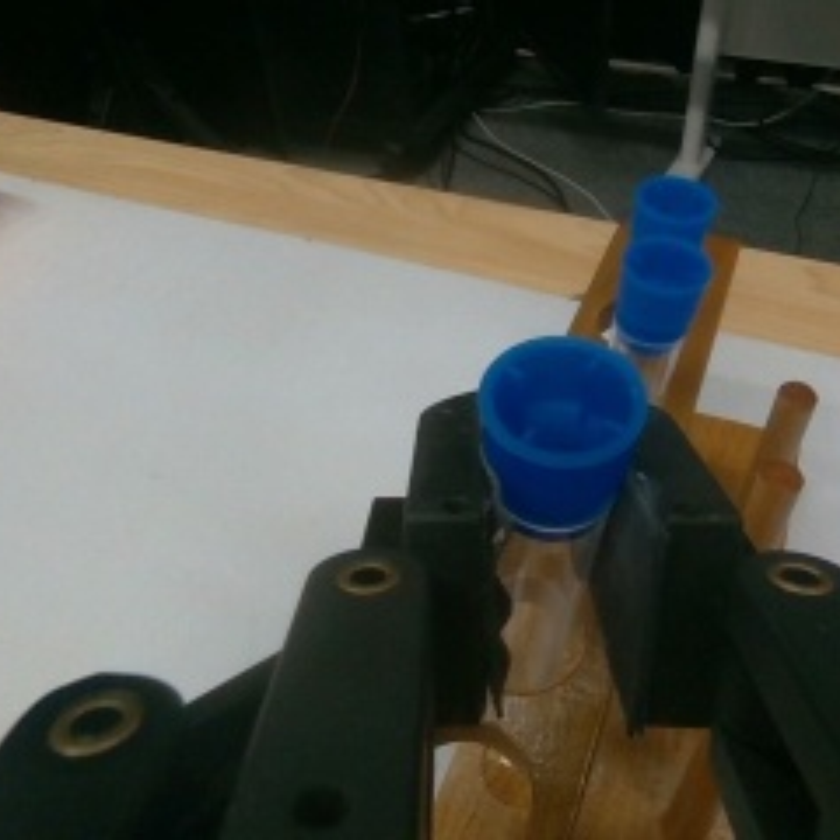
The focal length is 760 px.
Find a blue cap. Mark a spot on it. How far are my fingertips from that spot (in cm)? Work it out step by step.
Where the fingertips would meet: pixel (524, 463), depth: about 11.2 cm
Blue cap: pixel (561, 397), depth: about 9.1 cm
Ahead = object depth - fingertip depth = 9.1 - 11.2 = -2.1 cm
Right of the fingertips: about 0.3 cm
Down from the fingertips: about -0.9 cm
Straight-line distance = sqrt(ahead^2 + right^2 + down^2) = sqrt((-2.1)^2 + 0.3^2 + (-0.9)^2) = 2.3 cm
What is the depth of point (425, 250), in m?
0.410
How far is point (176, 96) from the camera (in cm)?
147.9
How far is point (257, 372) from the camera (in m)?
0.317
